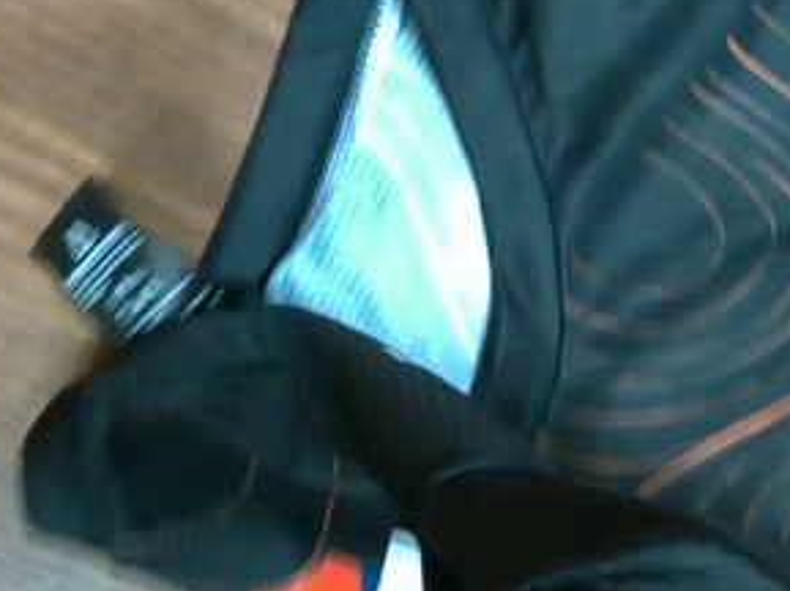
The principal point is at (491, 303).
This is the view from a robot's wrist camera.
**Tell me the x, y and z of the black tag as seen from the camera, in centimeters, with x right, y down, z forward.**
[-7.7, -0.4, 19.1]

